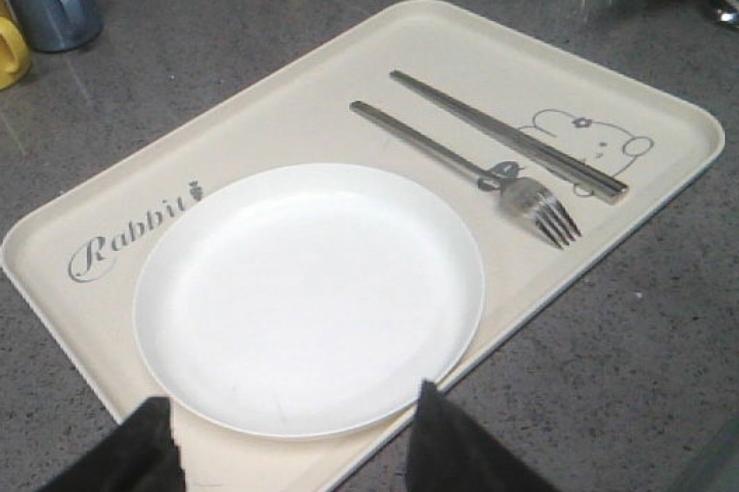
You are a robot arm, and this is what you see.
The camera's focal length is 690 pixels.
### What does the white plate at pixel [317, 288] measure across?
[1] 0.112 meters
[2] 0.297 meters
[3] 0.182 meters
[3] 0.182 meters

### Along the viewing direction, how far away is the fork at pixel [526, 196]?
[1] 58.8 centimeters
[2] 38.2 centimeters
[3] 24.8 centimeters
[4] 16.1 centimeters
[2] 38.2 centimeters

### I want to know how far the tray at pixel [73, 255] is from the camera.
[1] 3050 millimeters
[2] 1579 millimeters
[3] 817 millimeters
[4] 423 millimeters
[4] 423 millimeters

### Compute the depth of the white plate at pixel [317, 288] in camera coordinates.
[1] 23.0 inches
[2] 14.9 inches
[2] 14.9 inches

